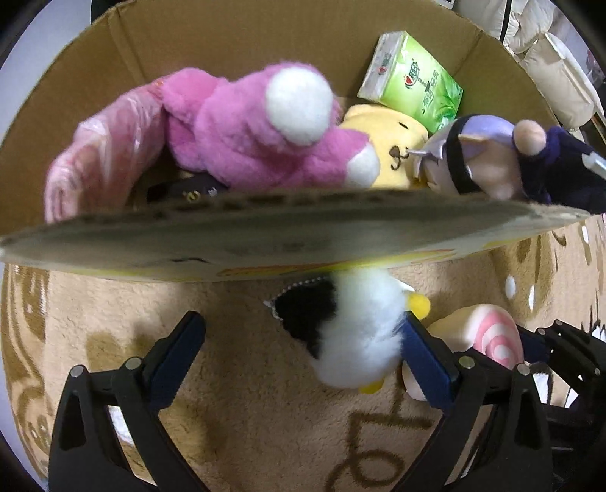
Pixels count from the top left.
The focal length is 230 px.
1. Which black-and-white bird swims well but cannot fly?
A penguin
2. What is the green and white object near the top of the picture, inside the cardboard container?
A small green packet
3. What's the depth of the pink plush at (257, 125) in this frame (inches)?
Around 2.1 in.
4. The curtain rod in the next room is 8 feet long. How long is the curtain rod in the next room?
8 feet
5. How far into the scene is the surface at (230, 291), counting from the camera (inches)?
About 4.9 in.
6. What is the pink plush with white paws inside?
A cardboard box
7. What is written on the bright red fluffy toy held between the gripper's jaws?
The fluffy toy between the jaws isn't red; it's mostly white with a black part.
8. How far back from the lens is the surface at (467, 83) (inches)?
It's 4.2 in away.
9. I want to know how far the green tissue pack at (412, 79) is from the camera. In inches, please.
Looks like 3.9 in.
